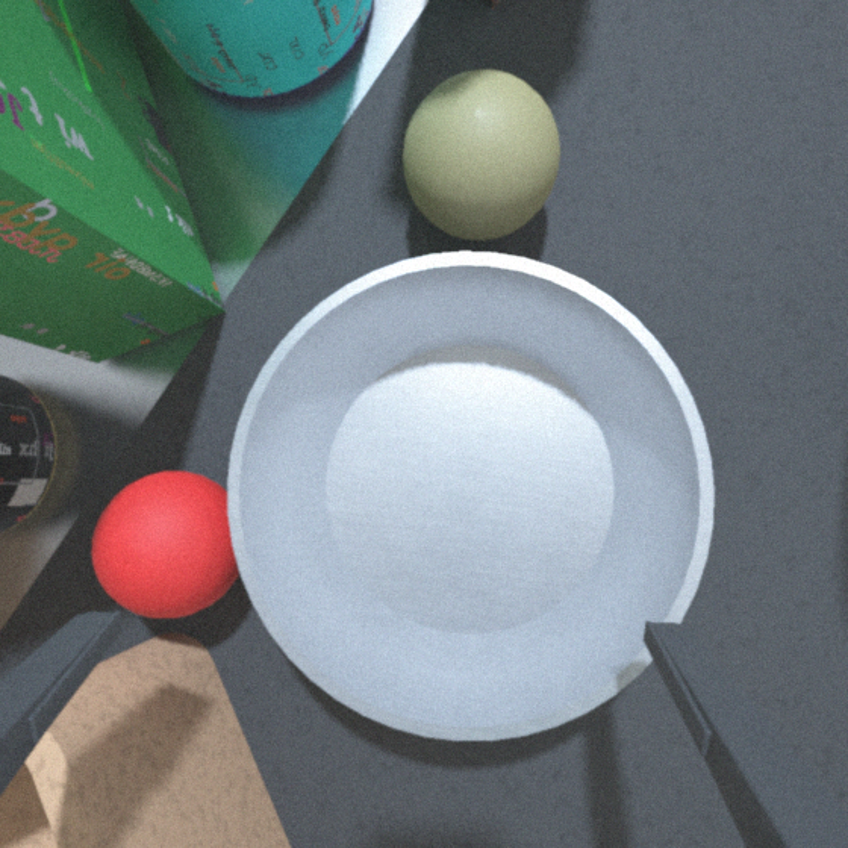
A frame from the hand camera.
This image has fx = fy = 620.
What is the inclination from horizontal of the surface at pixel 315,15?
90 deg
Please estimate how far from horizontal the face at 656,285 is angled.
0 deg
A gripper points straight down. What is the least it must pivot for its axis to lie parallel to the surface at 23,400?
0 deg
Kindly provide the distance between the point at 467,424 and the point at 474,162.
72 mm
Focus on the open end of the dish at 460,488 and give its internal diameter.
110 mm
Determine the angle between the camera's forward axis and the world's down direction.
8 deg
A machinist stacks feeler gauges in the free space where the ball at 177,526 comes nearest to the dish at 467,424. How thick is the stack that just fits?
6 mm
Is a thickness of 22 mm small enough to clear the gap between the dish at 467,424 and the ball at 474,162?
No
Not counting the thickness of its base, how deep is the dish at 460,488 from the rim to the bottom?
34 mm
